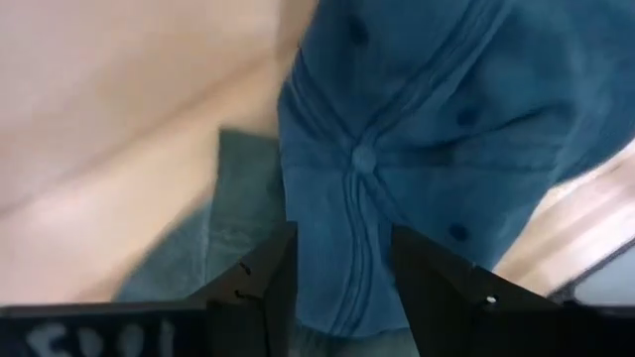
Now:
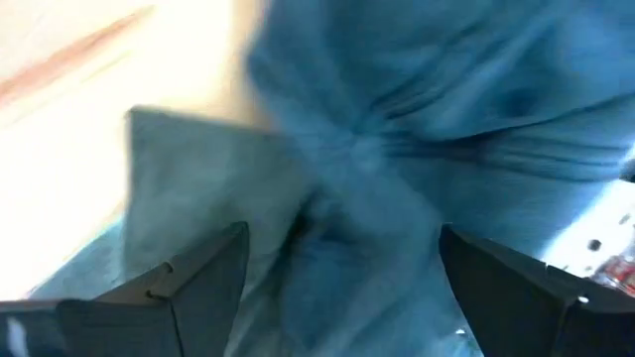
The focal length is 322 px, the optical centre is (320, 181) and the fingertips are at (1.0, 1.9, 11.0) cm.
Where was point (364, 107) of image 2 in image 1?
[360, 127]
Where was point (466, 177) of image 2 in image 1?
[439, 180]
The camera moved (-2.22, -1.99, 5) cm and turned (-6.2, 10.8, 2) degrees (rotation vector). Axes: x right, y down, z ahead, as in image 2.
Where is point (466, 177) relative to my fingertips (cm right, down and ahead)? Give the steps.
In image 1: (439, 180)
Lens distortion: small
Corrected for the turn = (439, 180) rotated by (6.2, -10.8, -2) degrees = (374, 143)
Shift in x = 374 − 466 = -92 px
Pixels from centre = 374 − 320 = 54 px
Depth = (focal length × move right − pixels from centre × move ahead) ÷ shift = (322 × (-2.22) − 54 × 5) ÷ (-92) = (-714.84 − 270) ÷ (-92) = -984.84 ÷ (-92) = 10.7 cm
Right of the camera = (x − centre x) × depth ÷ focal length = (466 − 320) × 10.7 ÷ 322 = 4.9 cm
Down from the camera = (y − centre y) × depth ÷ focal length = (177 − 181) × 10.7 ÷ 322 = -0.1 cm
Offset = (right, down, depth) − fingertips = (4.9, -0.1, 10.7) − (1.0, 1.9, 11.0) = (3.9, -2.0, -0.3) cm
Is that point where the fingertips would close? no
